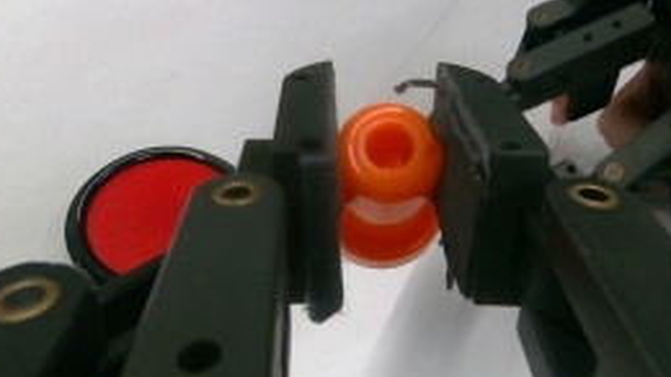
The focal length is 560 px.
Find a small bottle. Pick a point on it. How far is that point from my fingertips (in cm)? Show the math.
Where the fingertips would meet: at (370, 141), depth ≈ 10.8 cm
Small bottle: at (388, 145), depth ≈ 10.4 cm
Ahead = object depth − fingertip depth = 10.4 − 10.8 = -0.4 cm
Right of the fingertips ≈ 0.3 cm
Down from the fingertips ≈ 0.1 cm
Total distance = √(ahead² + right² + down²) = √((-0.4)² + 0.3² + 0.1²) = 0.5 cm
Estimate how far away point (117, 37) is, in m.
0.284
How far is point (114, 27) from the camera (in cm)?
28.8
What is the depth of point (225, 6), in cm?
31.7
